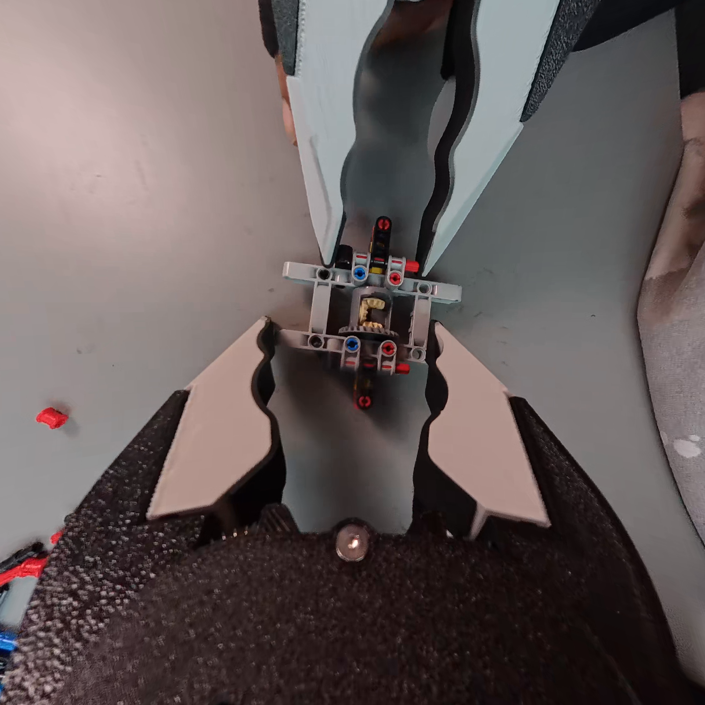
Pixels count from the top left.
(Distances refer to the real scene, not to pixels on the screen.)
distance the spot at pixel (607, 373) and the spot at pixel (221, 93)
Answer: about 26.0 centimetres
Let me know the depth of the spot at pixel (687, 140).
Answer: about 18.0 centimetres
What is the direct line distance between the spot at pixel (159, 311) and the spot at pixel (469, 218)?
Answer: about 17.1 centimetres
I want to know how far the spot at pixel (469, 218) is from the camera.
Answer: about 16.6 centimetres
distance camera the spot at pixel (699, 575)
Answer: about 16.6 centimetres
